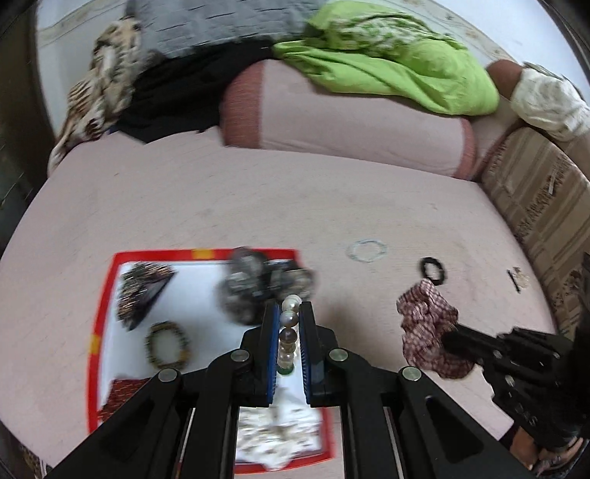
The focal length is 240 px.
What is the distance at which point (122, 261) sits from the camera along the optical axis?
0.905ft

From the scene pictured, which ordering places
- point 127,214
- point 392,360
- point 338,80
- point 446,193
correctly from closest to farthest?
point 392,360 < point 127,214 < point 338,80 < point 446,193

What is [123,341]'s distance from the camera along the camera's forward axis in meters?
0.213

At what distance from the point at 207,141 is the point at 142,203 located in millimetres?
247

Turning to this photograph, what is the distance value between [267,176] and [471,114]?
74.1 cm

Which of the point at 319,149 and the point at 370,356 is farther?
the point at 319,149

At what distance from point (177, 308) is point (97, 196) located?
33.6cm

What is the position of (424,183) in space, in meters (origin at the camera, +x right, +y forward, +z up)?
(0.350, 0.561, 0.153)

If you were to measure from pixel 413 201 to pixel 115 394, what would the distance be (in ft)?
2.051

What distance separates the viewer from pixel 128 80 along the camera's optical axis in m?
0.429

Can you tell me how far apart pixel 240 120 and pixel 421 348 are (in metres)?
0.578

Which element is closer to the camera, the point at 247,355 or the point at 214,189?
the point at 247,355

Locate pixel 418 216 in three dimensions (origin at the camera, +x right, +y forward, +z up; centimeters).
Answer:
(26.9, 46.4, 5.3)

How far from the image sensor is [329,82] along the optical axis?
45.8 centimetres

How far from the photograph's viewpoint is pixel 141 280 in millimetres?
229

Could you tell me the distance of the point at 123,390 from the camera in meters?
0.156

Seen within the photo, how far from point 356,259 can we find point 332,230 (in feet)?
0.218

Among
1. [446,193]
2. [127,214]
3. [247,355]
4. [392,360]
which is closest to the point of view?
[247,355]

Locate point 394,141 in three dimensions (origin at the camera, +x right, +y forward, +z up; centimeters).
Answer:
(27.3, 57.2, 27.1)

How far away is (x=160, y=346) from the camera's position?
8.72 inches

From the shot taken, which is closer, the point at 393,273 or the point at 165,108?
the point at 393,273

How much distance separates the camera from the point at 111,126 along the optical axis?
0.503 meters

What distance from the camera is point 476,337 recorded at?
127 millimetres
